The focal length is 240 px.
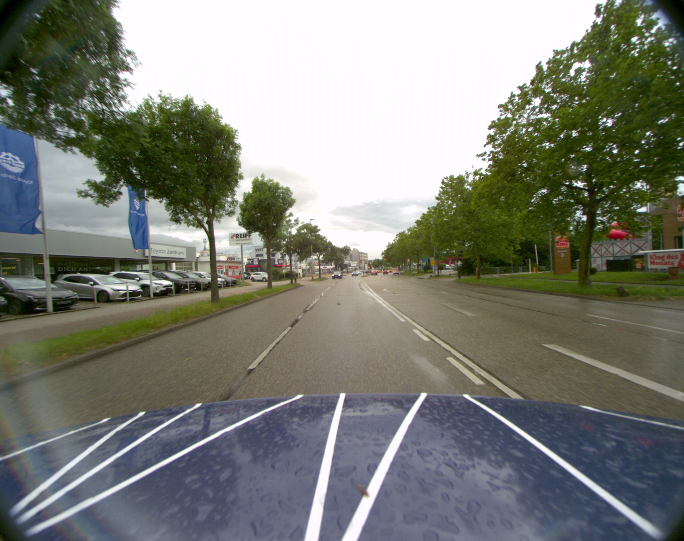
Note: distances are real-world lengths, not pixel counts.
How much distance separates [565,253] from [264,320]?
27.2 meters

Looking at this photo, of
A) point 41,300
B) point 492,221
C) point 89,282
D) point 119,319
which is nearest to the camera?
point 119,319

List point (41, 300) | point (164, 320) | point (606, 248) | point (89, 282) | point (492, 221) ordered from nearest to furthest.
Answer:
point (164, 320)
point (41, 300)
point (89, 282)
point (492, 221)
point (606, 248)

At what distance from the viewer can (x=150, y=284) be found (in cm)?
1560

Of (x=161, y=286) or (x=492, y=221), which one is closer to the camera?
(x=161, y=286)

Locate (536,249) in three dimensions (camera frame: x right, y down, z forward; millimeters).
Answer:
(28566, -3513, 35564)

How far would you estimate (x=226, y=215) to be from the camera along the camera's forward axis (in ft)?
41.9

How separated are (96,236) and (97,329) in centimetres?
1364

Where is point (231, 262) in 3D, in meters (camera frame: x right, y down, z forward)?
(-21.89, -2.02, 46.87)

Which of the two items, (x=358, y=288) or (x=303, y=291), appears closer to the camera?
(x=303, y=291)

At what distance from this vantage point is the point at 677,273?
1390 cm

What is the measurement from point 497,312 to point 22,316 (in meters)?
18.3

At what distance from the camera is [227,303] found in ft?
36.4

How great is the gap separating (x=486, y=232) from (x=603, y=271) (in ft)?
35.7

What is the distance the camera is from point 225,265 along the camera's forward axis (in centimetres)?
4504

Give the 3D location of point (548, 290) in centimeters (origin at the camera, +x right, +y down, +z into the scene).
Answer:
(1166, 101, 1365)

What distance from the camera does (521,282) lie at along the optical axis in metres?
18.5

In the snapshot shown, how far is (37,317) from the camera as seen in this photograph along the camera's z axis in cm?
932

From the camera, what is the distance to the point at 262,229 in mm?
18489

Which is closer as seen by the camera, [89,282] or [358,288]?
[89,282]

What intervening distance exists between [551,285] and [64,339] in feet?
72.7

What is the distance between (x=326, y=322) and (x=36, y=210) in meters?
12.1

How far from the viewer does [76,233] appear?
15373 mm
